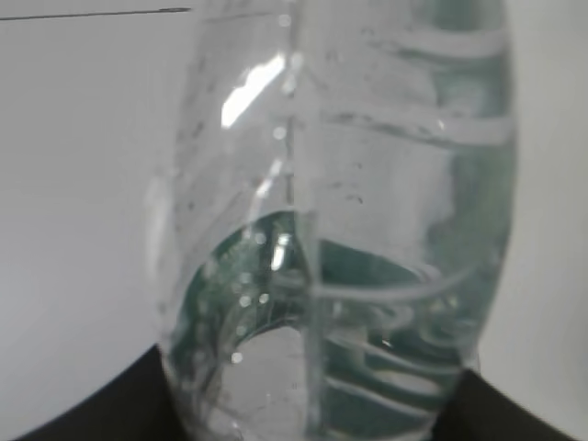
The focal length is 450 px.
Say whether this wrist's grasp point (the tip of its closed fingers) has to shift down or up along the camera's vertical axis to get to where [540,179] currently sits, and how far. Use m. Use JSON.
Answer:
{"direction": "up", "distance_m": 0.054}

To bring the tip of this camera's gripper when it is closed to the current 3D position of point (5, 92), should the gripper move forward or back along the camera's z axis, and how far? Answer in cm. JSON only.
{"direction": "forward", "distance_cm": 22.0}

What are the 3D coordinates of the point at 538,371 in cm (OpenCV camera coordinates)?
(18.2, 12.4, 33.9)

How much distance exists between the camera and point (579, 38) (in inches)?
11.08

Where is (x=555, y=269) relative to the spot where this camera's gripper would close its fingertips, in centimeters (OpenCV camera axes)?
(17.7, 0.9, 19.4)

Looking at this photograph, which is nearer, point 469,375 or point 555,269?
point 469,375

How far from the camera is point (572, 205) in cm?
29.3

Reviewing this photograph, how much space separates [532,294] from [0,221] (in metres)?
0.396

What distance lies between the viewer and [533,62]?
331 mm

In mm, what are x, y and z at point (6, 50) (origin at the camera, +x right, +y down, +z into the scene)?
(-216, -116, 343)

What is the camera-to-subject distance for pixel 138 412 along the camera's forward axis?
0.071 meters

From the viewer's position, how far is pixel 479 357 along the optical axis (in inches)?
14.74

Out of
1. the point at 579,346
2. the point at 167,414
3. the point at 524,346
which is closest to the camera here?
the point at 167,414

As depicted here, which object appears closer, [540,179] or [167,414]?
[167,414]

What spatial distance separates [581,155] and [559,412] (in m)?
0.176

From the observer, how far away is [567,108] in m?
0.295

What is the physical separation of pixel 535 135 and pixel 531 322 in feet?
0.464

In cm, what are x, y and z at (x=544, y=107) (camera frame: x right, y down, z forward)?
(17.6, -6.9, 32.0)

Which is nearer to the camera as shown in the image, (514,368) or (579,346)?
(579,346)

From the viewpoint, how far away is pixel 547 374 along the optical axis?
12.92 inches

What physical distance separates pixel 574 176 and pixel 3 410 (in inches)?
16.40

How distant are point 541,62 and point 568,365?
0.683 feet

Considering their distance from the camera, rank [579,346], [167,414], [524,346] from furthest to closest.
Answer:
1. [524,346]
2. [579,346]
3. [167,414]

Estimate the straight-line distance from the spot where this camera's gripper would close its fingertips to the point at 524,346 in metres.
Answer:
0.308

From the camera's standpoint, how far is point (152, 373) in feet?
0.272

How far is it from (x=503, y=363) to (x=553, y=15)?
26.7cm

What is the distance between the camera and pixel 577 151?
0.286 m
